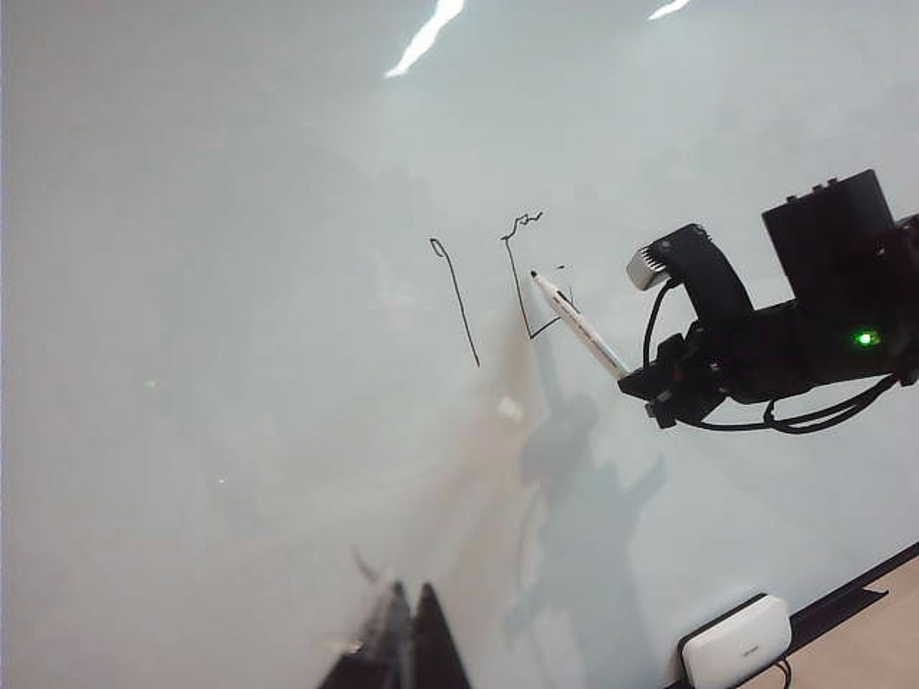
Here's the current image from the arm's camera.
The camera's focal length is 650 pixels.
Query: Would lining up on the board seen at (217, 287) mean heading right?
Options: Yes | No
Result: No
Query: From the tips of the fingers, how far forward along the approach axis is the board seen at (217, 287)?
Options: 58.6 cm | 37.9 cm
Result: 37.9 cm
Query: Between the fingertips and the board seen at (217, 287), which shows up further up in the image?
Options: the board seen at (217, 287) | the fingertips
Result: the board seen at (217, 287)
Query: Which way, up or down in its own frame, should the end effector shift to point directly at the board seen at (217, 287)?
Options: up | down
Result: down
